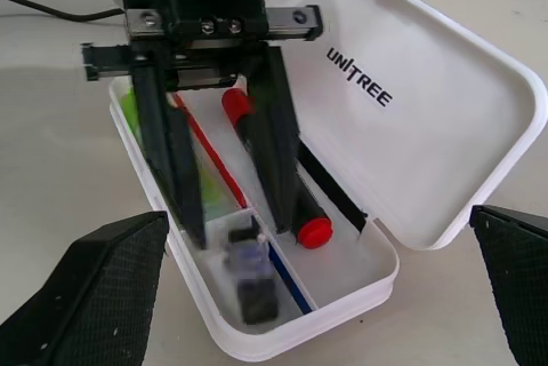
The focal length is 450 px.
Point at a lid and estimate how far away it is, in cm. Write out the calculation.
Position in the image: (418, 113)
Edge pixels: (321, 162), (441, 15)
Size in the image = √((441 − 321)² + (162 − 15)²) = 190 px
Actual size ≈ 9.0 cm
Depth = focal length × actual size / size in the image = 450 × 9.0 / 190 = 21.3 cm
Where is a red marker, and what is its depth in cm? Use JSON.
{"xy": [311, 222], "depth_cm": 21.0}
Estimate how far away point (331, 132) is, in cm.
23.6
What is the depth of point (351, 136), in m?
0.225
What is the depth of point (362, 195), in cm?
22.0
